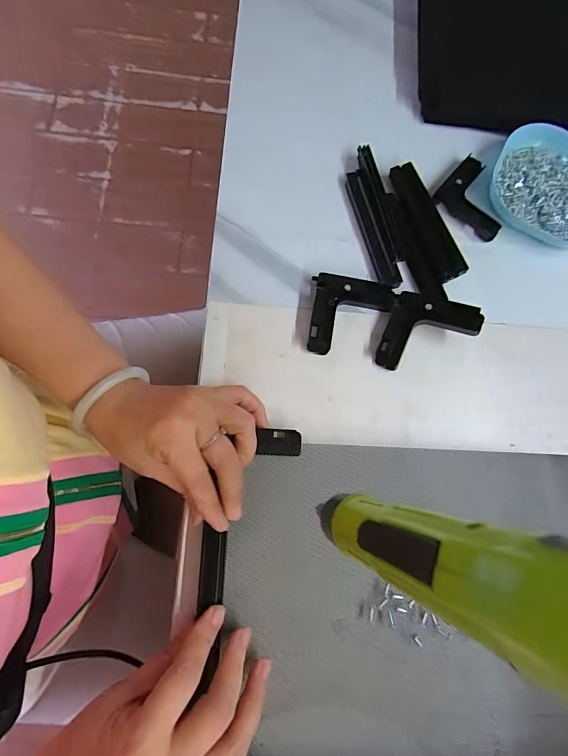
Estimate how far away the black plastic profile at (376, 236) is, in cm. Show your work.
Endpoints: (352, 171), (393, 288)
Physical size ≈ 12.2 cm
Size in pixels = √((393 - 352)² + (288 - 171)²) = 124 px
Focal length ≈ 390 px
Distance = focal length · physical size / size in pixels = 390 · 12.2 / 124 = 38.4 cm
